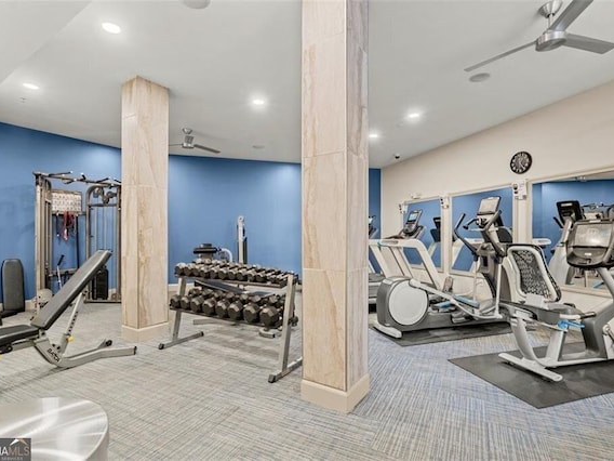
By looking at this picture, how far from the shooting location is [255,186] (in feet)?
26.0

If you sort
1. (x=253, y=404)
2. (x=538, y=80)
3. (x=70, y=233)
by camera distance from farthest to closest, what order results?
(x=70, y=233) → (x=538, y=80) → (x=253, y=404)

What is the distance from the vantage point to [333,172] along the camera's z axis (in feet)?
7.46

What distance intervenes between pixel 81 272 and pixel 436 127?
5393 millimetres

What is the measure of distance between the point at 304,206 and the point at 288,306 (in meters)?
1.00

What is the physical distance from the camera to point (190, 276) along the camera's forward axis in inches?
142

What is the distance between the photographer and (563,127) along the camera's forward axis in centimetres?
441

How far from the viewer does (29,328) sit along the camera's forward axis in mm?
2707

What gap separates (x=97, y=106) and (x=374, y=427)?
16.8 feet

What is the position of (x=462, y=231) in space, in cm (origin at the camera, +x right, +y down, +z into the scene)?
(312, 1, 661)

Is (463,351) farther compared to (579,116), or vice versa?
(579,116)

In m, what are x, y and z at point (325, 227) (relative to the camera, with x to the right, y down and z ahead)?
(0.13, -0.02, 2.30)

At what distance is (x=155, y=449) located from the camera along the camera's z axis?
186 centimetres

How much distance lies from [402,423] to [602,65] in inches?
165

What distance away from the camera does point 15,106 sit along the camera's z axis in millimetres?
4518

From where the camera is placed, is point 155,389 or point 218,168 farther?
point 218,168

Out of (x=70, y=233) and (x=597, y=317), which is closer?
(x=597, y=317)

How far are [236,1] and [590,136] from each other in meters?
4.39

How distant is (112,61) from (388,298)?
3.96 meters

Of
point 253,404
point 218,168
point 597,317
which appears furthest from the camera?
point 218,168

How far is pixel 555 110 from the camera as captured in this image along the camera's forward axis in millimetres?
4519

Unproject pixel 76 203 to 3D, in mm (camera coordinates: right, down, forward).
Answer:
(-4038, -463, 5788)

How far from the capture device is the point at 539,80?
153 inches
